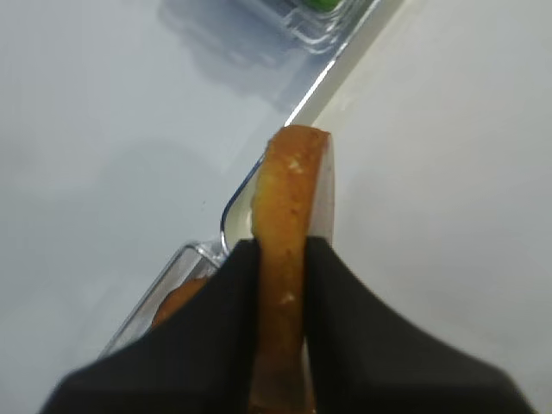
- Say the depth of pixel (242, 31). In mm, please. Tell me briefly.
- Relative to the camera, pixel (242, 31) sits at a depth of 289 millimeters.
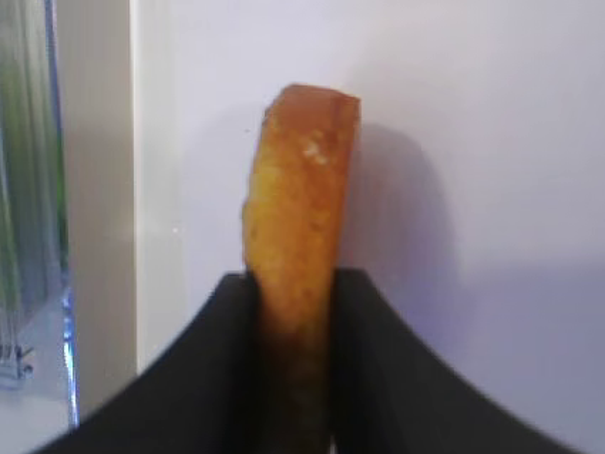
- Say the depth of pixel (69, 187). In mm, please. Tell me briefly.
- Relative to the camera, pixel (69, 187) sits at a depth of 196 millimeters.
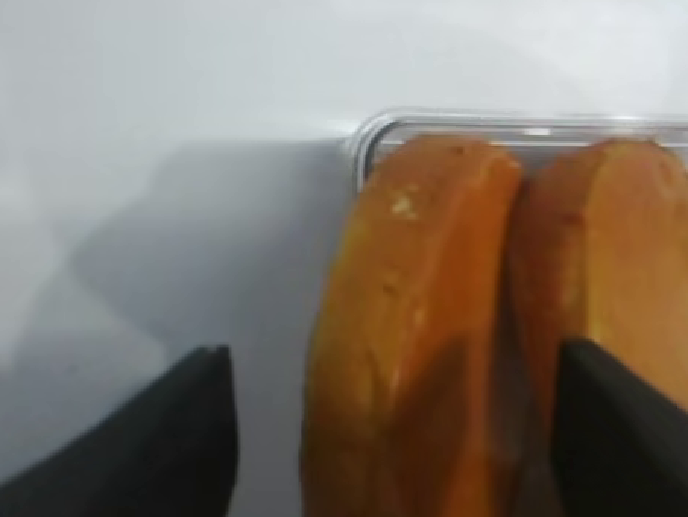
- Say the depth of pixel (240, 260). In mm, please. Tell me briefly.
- Relative to the camera, pixel (240, 260) sits at a depth of 183 millimeters.
